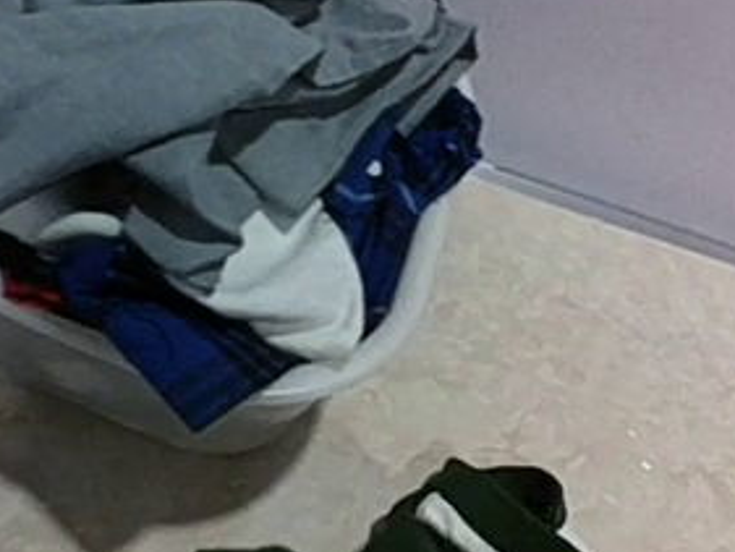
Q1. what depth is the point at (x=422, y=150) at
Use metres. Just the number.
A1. 0.455

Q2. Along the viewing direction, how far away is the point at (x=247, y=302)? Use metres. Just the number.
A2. 0.349

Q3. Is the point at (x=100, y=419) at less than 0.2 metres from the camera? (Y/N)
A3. N

